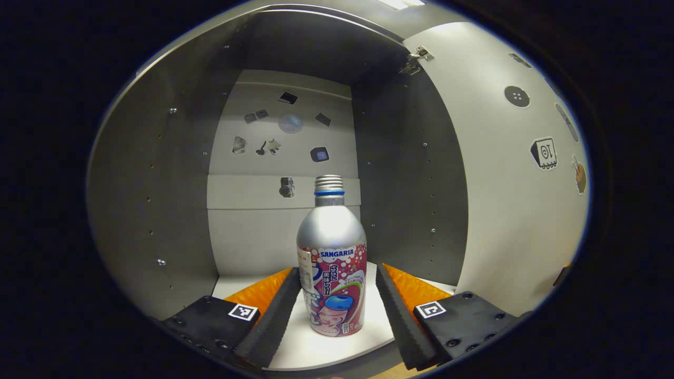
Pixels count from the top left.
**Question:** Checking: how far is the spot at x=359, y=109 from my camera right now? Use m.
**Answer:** 0.418

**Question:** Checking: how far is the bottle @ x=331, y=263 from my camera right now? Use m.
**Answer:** 0.116

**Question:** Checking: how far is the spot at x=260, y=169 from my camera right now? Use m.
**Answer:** 0.320

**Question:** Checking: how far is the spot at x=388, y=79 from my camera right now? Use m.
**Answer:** 0.308

